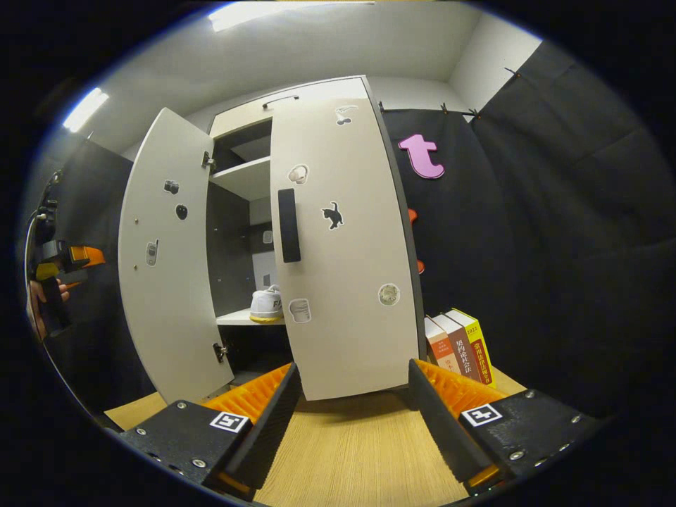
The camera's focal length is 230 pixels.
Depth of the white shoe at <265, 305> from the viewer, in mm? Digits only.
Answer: 472
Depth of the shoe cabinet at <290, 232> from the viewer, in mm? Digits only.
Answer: 417
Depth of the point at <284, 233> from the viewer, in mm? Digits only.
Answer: 417
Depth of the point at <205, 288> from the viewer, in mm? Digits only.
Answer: 499
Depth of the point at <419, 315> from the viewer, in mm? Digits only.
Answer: 427
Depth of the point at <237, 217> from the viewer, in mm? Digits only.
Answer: 712
